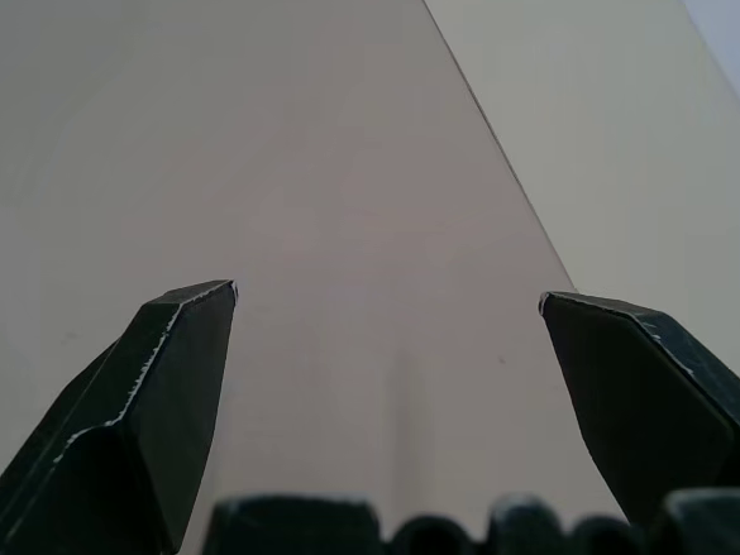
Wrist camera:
(1) What's farther from the viewpoint: the spot at pixel (152, 405) or the spot at pixel (378, 395)? Reply in plain English.
Solution: Measured from the camera, the farther of the spot at pixel (152, 405) and the spot at pixel (378, 395) is the spot at pixel (378, 395).
(2) camera to the spot at pixel (138, 488) distance pls
Roughly is fine. Reply in plain English.
Solution: The spot at pixel (138, 488) is at a depth of 6 centimeters.
(3) How far back from the lens is the spot at pixel (602, 340)? Roughly is fine. Reply in plain English.
Solution: The distance from the camera to the spot at pixel (602, 340) is 8 centimeters.
(4) does the spot at pixel (709, 362) sit further than 3.1 centimeters away from the lens
Return a boolean.
Solution: true
(5) Kindly provide the distance between the spot at pixel (663, 487) and the spot at pixel (602, 340). Roughly is fine. Reply in plain English.
Solution: Measured in 3D, the distance from the spot at pixel (663, 487) to the spot at pixel (602, 340) is 2 centimeters.
